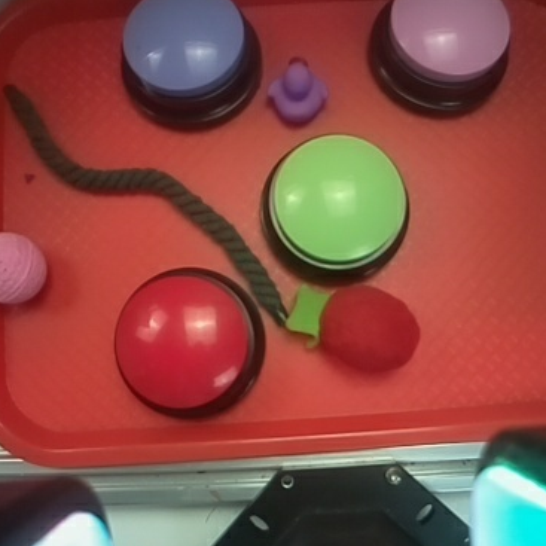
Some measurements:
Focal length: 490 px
For my lab report, what is the width of the red button near (188, 338)? Reply in plain English. -> Side to side, the width of the red button near (188, 338) is about 0.079 metres.
Depth to the small pink knitted ball near (8, 270), please. Reply in plain English. -> The image puts the small pink knitted ball near (8, 270) at a depth of 0.256 metres.
checking depth order, the red button near (188, 338) or the orange tray near (519, 265) nearer the camera? Reply in plain English. -> Comparing the red button near (188, 338) and the orange tray near (519, 265), the smaller distance from the camera belongs to the red button.
